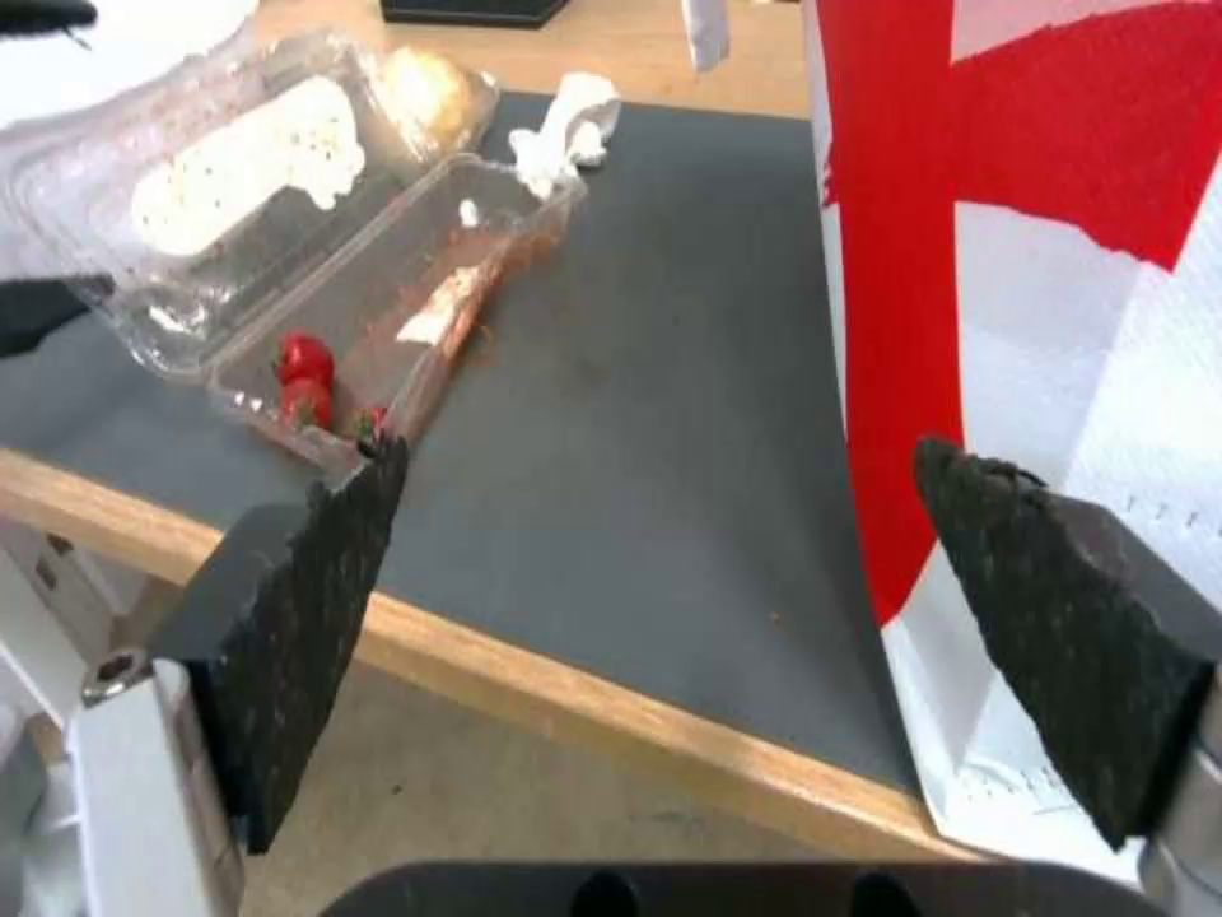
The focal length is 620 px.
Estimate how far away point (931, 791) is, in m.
0.180
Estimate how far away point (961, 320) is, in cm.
14.1
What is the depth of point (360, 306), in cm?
33.7
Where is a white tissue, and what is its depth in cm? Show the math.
Position in the image: (570, 138)
Endpoints: (523, 182), (614, 89)
Size in the image = sqrt((614 - 523)^2 + (182 - 89)^2) = 130 px
True size ≈ 8.8 cm
Distance = focal length * true size / size in the image = 620 * 8.8 / 130 = 42.0 cm
